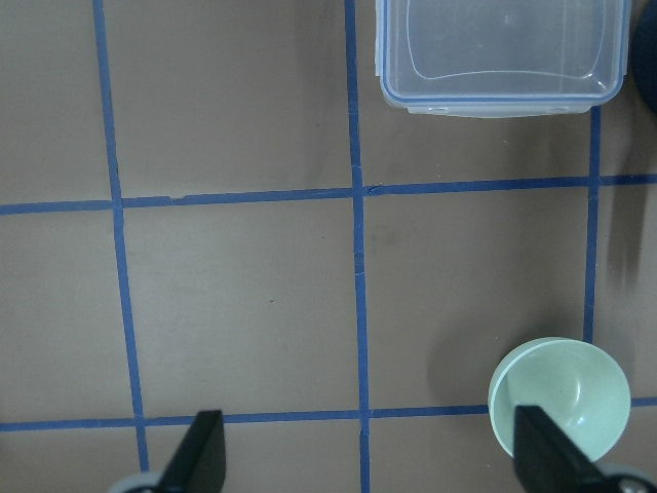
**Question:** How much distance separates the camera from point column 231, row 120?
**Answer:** The depth is 47.0cm.

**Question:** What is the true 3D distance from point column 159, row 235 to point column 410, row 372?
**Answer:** Close to 29.8cm.

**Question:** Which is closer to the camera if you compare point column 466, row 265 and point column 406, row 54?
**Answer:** The nearer one is point column 406, row 54.

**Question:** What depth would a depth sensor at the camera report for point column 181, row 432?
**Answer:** That's 52.0cm.

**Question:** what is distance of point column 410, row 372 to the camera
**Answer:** It's 50.8cm away.

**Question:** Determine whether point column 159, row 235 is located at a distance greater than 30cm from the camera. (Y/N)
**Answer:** Y

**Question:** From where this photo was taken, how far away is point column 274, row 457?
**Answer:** Point column 274, row 457 sits about 52.4cm away.

